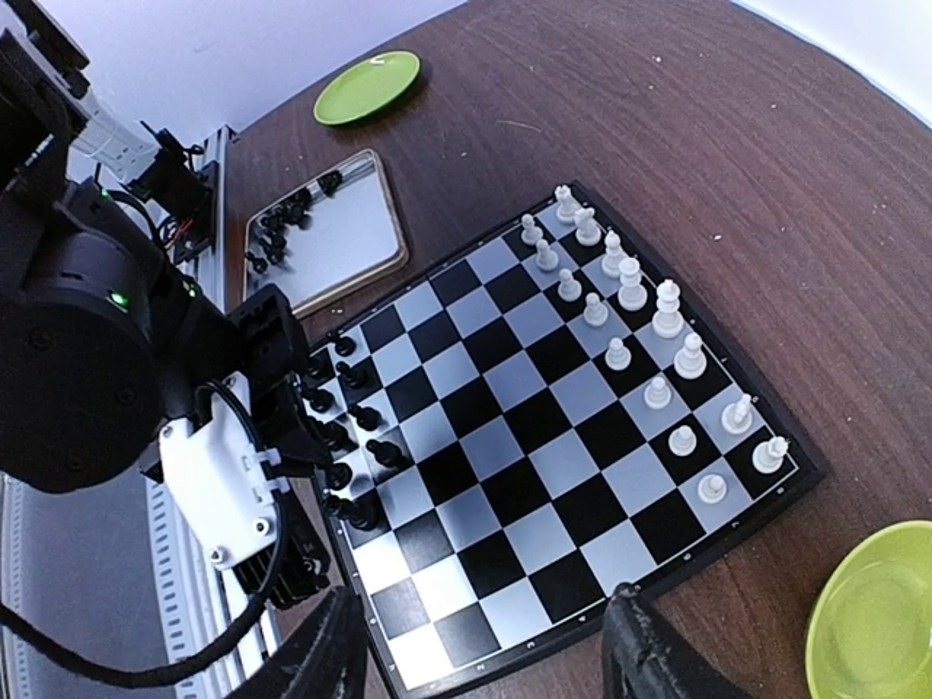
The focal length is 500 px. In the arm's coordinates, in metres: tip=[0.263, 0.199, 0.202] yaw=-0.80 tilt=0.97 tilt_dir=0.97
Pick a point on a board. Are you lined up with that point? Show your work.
Board: at (542, 494)
Spot straight below the gripper: (574, 606)
Offset right in the picture ≈ -0.014 m
Offset up in the picture ≈ 0.065 m
Picture right, in the arm's axes = (cos(yaw), sin(yaw)) = (cos(-0.80), sin(-0.80)) = (0.697, -0.717)
Picture up, in the arm's axes = (-sin(yaw), cos(yaw)) = (0.717, 0.697)
Move = offset right · picture right + offset up · picture up = -0.014 · (0.697, -0.717) + 0.065 · (0.717, 0.697) = (0.037, 0.055) m
Target = tip + move = (0.263, 0.199) + (0.037, 0.055) = (0.300, 0.254) m
Length of the move = √(0.037² + 0.055²) = 0.066 m
Lined up (within 0.02 m)? 0.066 ≥ 0.02, so no
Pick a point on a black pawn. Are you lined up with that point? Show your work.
Black pawn: at (367, 415)
Spot straight below the gripper: (574, 606)
Offset right in the picture ≈ -0.126 m
Offset up in the picture ≈ 0.125 m
Picture right, in the arm's axes = (cos(yaw), sin(yaw)) = (cos(-0.80), sin(-0.80)) = (0.697, -0.717)
Picture up, in the arm's axes = (-sin(yaw), cos(yaw)) = (0.717, 0.697)
Move = offset right · picture right + offset up · picture up = -0.126 · (0.697, -0.717) + 0.125 · (0.717, 0.697) = (0.002, 0.177) m
Target = tip + move = (0.263, 0.199) + (0.002, 0.177) = (0.265, 0.376) m
Length of the move = √(0.002² + 0.177²) = 0.177 m
Lined up (within 0.02 m)? 0.177 ≥ 0.02, so no
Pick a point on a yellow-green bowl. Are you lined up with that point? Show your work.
Yellow-green bowl: at (849, 644)
Spot straight below the gripper: (574, 606)
Offset right in the picture ≈ 0.155 m
Offset up in the picture ≈ -0.050 m
Picture right, in the arm's axes = (cos(yaw), sin(yaw)) = (cos(-0.80), sin(-0.80)) = (0.697, -0.717)
Picture up, in the arm's axes = (-sin(yaw), cos(yaw)) = (0.717, 0.697)
Move = offset right · picture right + offset up · picture up = 0.155 · (0.697, -0.717) + (-0.050) · (0.717, 0.697) = (0.072, -0.146) m
Target = tip + move = (0.263, 0.199) + (0.072, -0.146) = (0.335, 0.053) m
Length of the move = √(0.072² + (-0.146)²) = 0.163 m
Lined up (within 0.02 m)? 0.163 ≥ 0.02, so no
